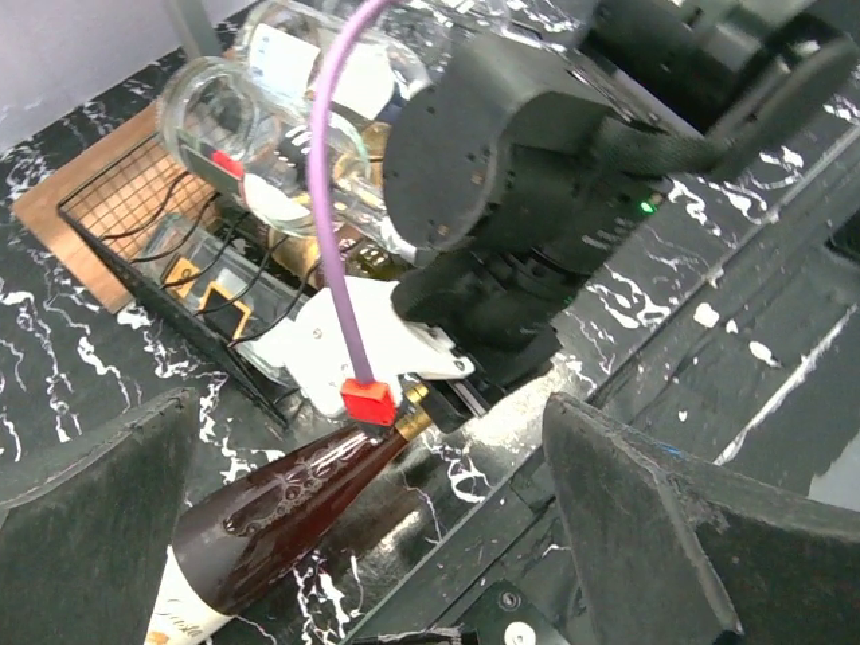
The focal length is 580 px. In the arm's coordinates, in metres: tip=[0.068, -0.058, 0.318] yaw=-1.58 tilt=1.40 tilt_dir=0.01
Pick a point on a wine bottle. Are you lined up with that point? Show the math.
Wine bottle: pixel (251, 530)
Where the gripper would land if it went straight down: (421, 568)
Error right in the picture: about -0.099 m
Error up in the picture: about 0.010 m
Picture right, in the arm's axes = (cos(yaw), sin(yaw)) = (cos(-1.58), sin(-1.58)) = (-0.009, -1.000)
Picture up, in the arm's axes = (-sin(yaw), cos(yaw)) = (1.000, -0.009)
Move = error right * picture right + error up * picture up = -0.099 * (-0.009, -1.000) + 0.010 * (1.000, -0.009) = (0.011, 0.099) m
Goal = tip + move = (0.068, -0.058) + (0.011, 0.099) = (0.079, 0.041) m
Length of the move = sqrt(0.011^2 + 0.099^2) = 0.100 m
Lined up (within 0.02 m)? 0.100 >= 0.02, so no
